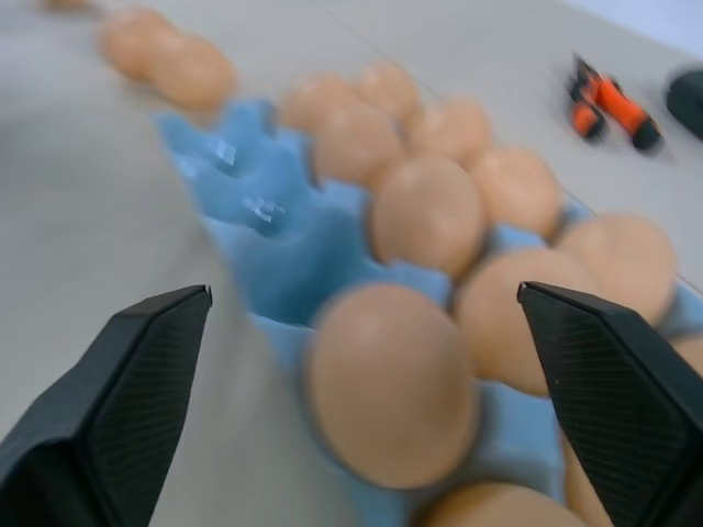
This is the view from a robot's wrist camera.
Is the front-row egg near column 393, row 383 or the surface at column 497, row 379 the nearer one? The front-row egg near column 393, row 383
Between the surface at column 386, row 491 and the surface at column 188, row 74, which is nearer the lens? The surface at column 386, row 491
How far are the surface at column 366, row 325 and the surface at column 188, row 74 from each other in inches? 9 inches
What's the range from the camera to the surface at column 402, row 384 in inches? 4 inches
